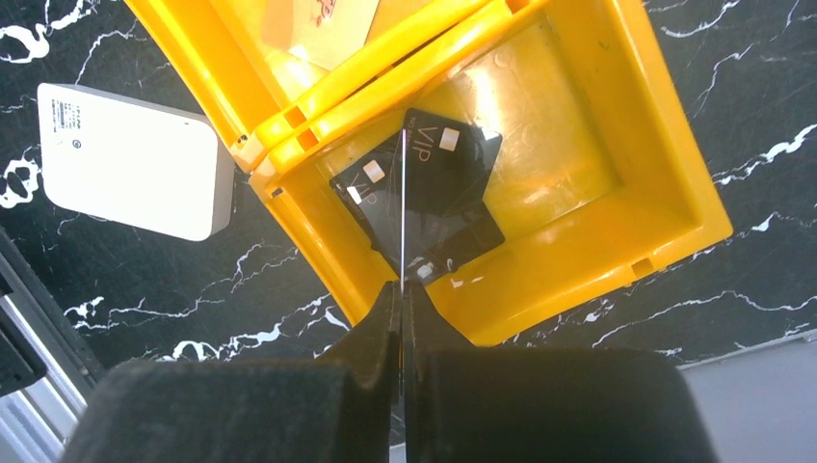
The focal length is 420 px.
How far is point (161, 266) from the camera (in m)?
0.278
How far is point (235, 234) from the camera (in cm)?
26.5
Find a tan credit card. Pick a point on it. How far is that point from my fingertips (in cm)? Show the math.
Where the fingertips would meet: pixel (387, 285), depth ≈ 14.9 cm
Tan credit card: pixel (313, 28), depth ≈ 21.7 cm
Forward = object depth − fingertip depth = 21.7 − 14.9 = 6.8 cm
Right of the fingertips ≈ -4.2 cm
Down from the fingertips ≈ -12.6 cm
Distance = √(forward² + right² + down²) = √(6.8² + (-4.2)² + (-12.6)²) = 14.9 cm
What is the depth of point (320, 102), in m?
0.156
